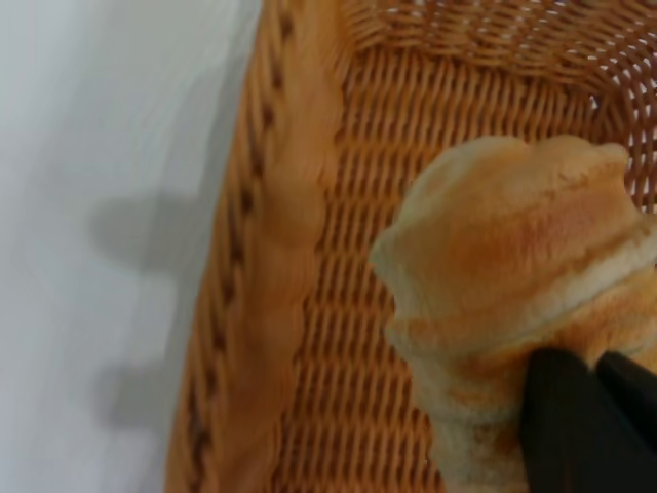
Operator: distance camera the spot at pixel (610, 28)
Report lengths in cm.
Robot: 25.5 cm
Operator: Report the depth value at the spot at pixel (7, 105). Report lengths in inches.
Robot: 10.0 in
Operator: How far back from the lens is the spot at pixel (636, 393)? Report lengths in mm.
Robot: 107 mm
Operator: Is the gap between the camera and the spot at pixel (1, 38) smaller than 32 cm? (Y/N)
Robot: Y
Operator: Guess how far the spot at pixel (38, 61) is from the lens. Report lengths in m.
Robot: 0.256 m
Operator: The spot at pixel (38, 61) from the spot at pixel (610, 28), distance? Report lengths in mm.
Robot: 230 mm
